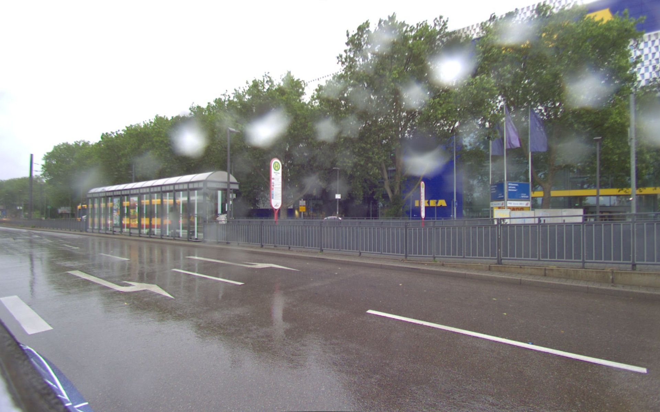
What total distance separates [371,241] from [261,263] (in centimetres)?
468

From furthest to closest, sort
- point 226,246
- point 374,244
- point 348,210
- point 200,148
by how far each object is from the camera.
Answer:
point 348,210 > point 200,148 > point 226,246 > point 374,244

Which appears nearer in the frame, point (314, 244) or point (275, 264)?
point (314, 244)

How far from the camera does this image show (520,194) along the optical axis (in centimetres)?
2992

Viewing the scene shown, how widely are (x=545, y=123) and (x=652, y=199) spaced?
62.3ft

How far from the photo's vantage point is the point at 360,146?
104 ft

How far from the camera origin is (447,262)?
7.86m

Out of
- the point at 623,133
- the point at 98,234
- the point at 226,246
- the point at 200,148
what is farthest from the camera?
the point at 200,148

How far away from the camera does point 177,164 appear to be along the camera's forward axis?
194ft

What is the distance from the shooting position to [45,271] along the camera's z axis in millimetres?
9028

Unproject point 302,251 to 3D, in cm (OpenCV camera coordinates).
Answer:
(-72, 145, 1092)

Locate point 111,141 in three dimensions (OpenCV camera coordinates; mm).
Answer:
(-37273, -10725, 59839)

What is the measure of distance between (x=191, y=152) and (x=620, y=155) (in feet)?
144

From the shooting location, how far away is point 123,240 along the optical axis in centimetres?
1906

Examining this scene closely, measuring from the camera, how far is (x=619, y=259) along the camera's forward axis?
5973 millimetres

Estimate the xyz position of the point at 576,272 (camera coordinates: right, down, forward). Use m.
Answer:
(4.54, 1.19, 6.20)

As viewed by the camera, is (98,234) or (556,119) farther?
(556,119)

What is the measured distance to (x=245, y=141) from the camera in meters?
41.2

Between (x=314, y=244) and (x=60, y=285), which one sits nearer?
(x=60, y=285)

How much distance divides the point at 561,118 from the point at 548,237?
28.0 meters

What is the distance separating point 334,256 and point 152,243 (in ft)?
35.5

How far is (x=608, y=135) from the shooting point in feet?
90.0

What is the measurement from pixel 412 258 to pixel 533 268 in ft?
8.74
